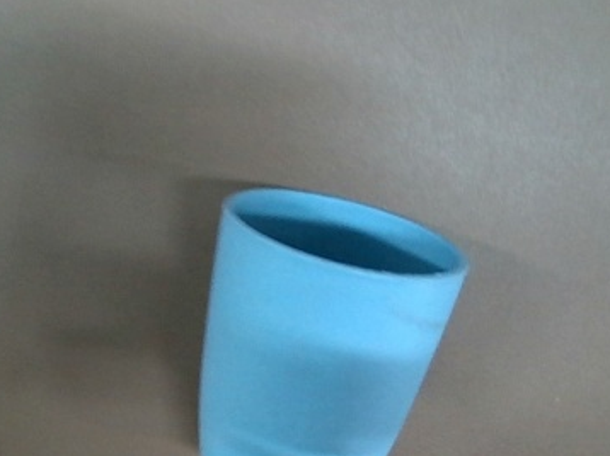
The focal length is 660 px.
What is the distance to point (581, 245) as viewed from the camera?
0.809 ft

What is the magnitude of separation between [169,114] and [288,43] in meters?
0.049

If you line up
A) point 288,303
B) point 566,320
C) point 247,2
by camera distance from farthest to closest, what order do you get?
point 566,320 > point 247,2 > point 288,303

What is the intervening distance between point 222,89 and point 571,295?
0.493 feet

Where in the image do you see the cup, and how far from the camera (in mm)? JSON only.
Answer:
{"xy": [321, 366], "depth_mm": 180}

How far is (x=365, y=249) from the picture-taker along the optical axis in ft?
0.778

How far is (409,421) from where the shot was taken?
26.0cm

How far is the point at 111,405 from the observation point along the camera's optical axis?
0.258m

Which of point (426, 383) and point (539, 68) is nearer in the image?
point (539, 68)

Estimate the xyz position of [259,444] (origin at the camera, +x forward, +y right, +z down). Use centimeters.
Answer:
(19.2, -1.3, 6.5)

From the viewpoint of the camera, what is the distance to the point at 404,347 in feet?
0.609

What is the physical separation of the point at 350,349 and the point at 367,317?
1.0 centimetres

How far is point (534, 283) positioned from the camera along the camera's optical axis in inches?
9.81

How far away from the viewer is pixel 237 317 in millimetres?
189

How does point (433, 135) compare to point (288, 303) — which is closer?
point (288, 303)

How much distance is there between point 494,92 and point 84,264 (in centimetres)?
16.3

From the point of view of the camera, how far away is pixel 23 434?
260mm

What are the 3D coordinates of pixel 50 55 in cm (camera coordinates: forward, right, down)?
(23.4, -9.1, -6.1)
